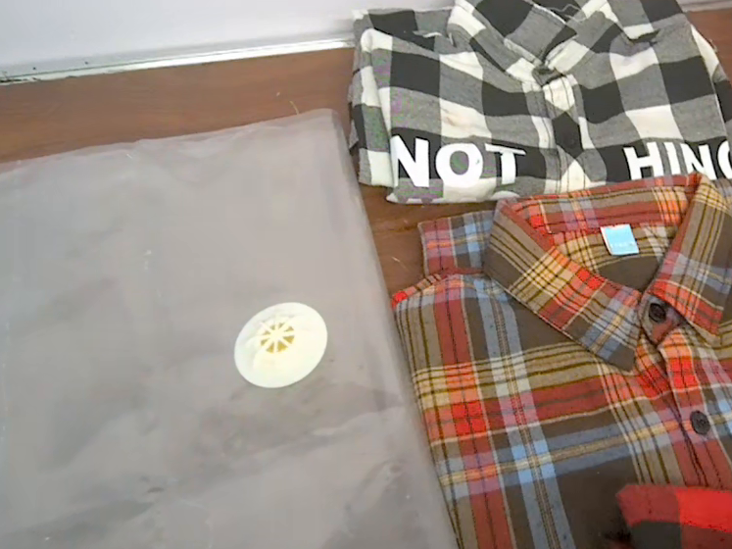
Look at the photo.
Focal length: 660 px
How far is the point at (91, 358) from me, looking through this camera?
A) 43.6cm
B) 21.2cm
A) 43.6cm
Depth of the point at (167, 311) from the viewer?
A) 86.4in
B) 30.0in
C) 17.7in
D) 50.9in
C) 17.7in
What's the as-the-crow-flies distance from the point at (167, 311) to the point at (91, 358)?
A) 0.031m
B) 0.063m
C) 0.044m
C) 0.044m
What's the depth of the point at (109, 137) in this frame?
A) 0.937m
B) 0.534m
B) 0.534m
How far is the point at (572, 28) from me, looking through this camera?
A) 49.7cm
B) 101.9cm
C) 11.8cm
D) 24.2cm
A) 49.7cm
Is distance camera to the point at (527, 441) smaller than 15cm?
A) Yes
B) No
B) No
